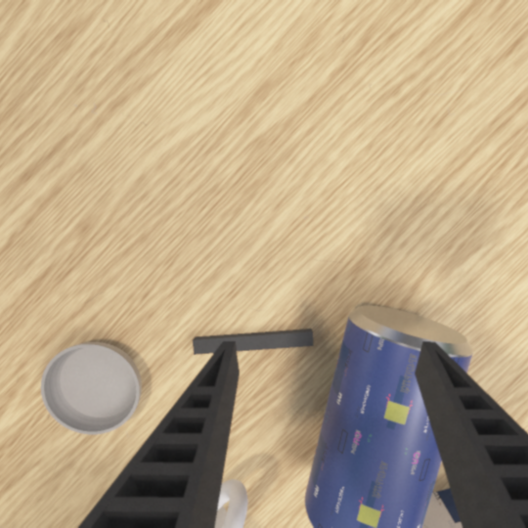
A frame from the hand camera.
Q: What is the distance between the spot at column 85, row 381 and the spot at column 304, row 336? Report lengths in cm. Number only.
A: 14
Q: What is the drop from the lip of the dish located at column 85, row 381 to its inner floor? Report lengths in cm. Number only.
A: 1
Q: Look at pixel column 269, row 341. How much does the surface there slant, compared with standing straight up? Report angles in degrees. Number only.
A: 90
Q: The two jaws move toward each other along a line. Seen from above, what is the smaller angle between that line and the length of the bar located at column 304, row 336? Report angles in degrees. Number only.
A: 3
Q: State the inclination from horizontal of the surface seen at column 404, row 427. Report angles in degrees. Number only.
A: 7
